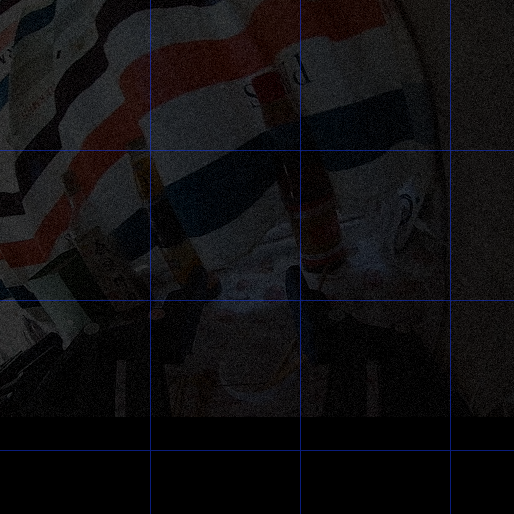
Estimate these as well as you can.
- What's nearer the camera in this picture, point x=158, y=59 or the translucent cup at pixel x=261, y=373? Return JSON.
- {"value": "point x=158, y=59"}
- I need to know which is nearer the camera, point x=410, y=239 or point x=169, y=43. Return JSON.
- {"value": "point x=169, y=43"}
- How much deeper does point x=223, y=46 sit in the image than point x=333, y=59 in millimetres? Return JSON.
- {"value_mm": 52}
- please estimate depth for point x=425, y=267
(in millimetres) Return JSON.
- {"value_mm": 215}
